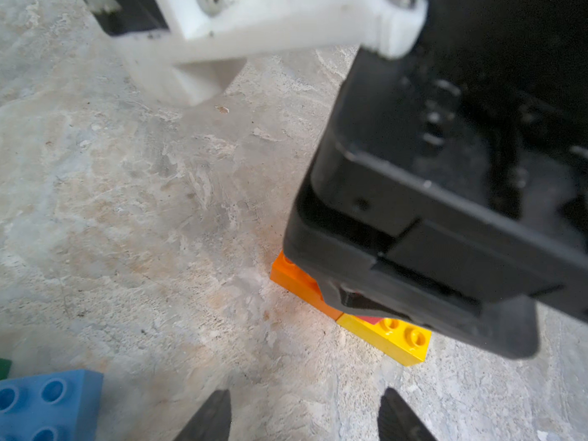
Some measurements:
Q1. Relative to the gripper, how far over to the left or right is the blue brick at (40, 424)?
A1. Left by 106 millimeters.

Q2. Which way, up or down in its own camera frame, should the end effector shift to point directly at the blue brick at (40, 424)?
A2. Down.

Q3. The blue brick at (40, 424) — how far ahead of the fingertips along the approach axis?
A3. 6 millimeters.

